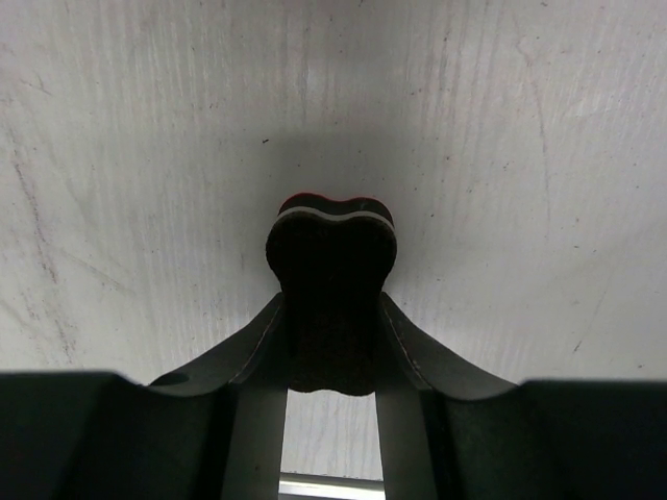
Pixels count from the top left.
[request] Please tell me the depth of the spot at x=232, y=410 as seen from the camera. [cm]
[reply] 6.5
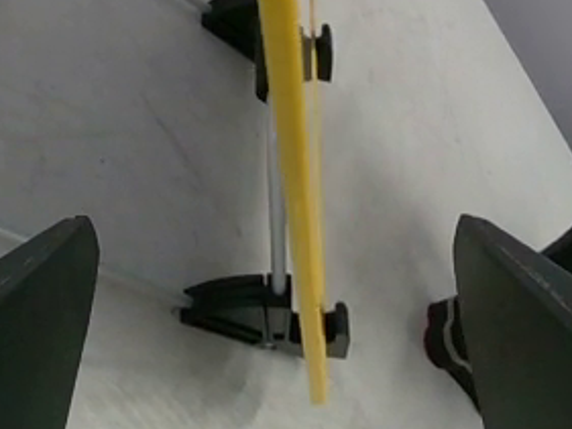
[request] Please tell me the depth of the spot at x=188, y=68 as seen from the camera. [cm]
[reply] 34.8
